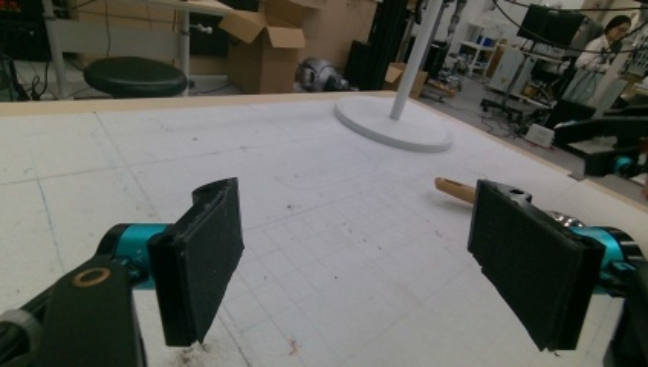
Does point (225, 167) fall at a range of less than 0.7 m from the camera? yes
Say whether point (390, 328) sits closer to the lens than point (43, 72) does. yes
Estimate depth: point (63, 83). 1.63 m
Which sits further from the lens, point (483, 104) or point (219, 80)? point (483, 104)
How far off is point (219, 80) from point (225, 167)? 2.52 m
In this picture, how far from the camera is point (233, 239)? 0.09 m
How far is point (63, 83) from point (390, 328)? 2.03 m
